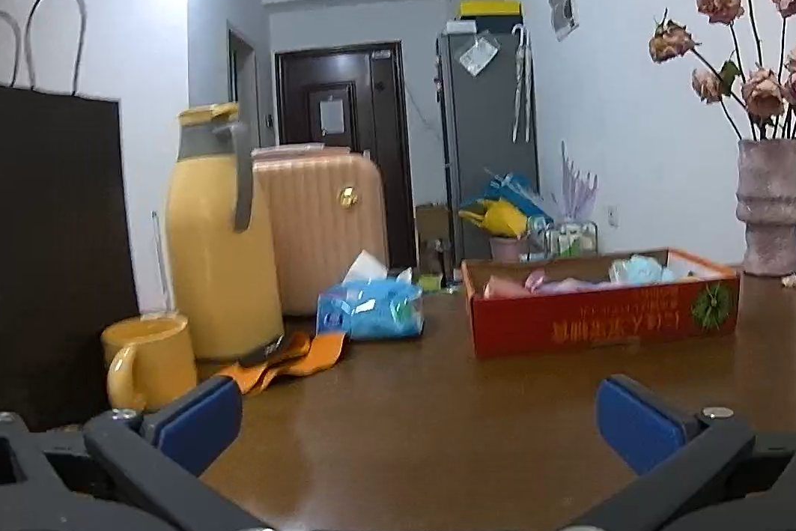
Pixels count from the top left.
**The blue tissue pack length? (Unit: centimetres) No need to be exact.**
It comes to about 13 cm.

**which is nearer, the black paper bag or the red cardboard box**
The black paper bag is nearer.

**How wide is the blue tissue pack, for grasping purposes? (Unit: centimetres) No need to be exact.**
About 8 cm across.

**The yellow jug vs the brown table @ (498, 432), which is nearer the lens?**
The nearer one is the brown table.

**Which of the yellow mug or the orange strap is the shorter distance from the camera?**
Pretty sure it's the yellow mug.

